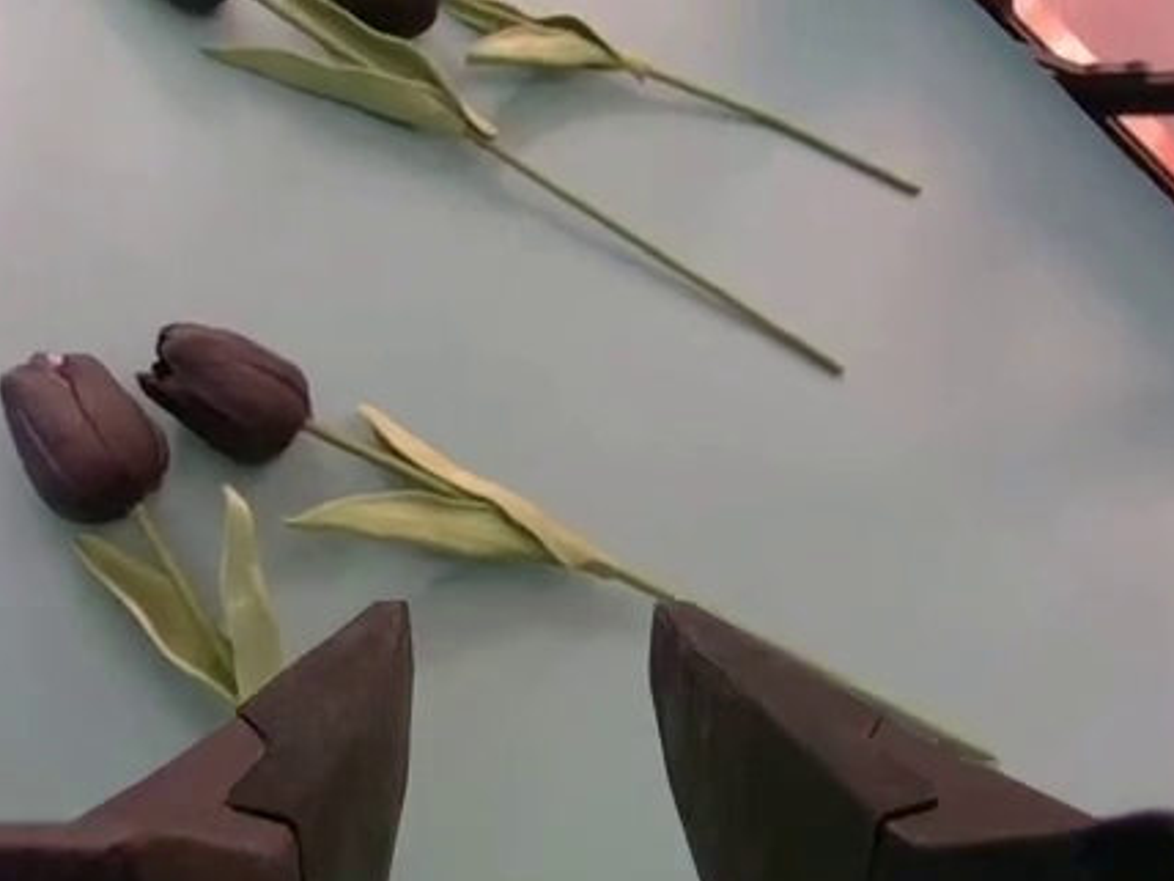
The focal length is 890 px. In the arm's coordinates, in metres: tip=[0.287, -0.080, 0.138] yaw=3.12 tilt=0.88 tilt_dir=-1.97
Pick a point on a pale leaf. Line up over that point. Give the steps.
Pale leaf: pixel (250, 624)
Spot straight below the gripper: (271, 792)
Error right in the picture ≈ -0.014 m
Error up in the picture ≈ 0.037 m
Picture right, in the arm's axes = (cos(yaw), sin(yaw)) = (cos(3.12), sin(3.12)) = (-1.000, 0.022)
Picture up, in the arm's axes = (-sin(yaw), cos(yaw)) = (-0.022, -1.000)
Move = error right × picture right + error up × picture up = -0.014 × (-1.000, 0.022) + 0.037 × (-0.022, -1.000) = (0.013, -0.037) m
Goal = tip + move = (0.287, -0.080) + (0.013, -0.037) = (0.300, -0.117) m
Length of the move = √(0.013² + (-0.037)²) = 0.039 m
Lined up before moving (within 0.02 m)? 0.039 ≥ 0.02, so no
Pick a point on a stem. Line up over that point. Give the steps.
Stem: pixel (758, 319)
Spot straight below the gripper: (271, 792)
Error right in the picture ≈ 0.189 m
Error up in the picture ≈ 0.200 m
Picture right, in the arm's axes = (cos(yaw), sin(yaw)) = (cos(3.12), sin(3.12)) = (-1.000, 0.022)
Picture up, in the arm's axes = (-sin(yaw), cos(yaw)) = (-0.022, -1.000)
Move = error right × picture right + error up × picture up = 0.189 × (-1.000, 0.022) + 0.200 × (-0.022, -1.000) = (-0.193, -0.196) m
Goal = tip + move = (0.287, -0.080) + (-0.193, -0.196) = (0.094, -0.276) m
Length of the move = √((-0.193)² + (-0.196)²) = 0.275 m
Lined up before moving (within 0.02 m)? 0.275 ≥ 0.02, so no
